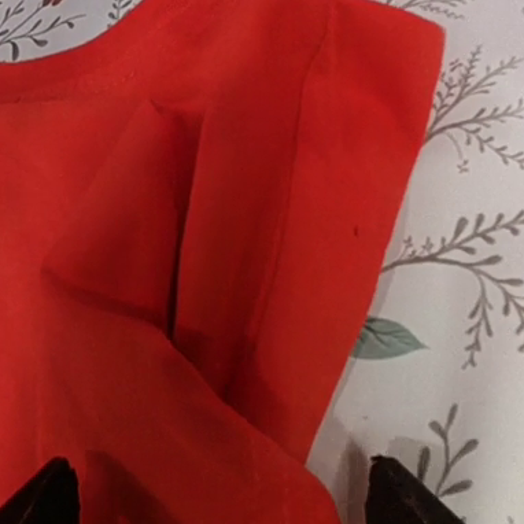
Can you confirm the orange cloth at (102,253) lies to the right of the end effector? No
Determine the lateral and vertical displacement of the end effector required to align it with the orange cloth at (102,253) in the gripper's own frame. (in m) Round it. 0.03 metres left, then 0.04 metres up
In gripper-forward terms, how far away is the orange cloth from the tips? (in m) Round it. 0.03 metres
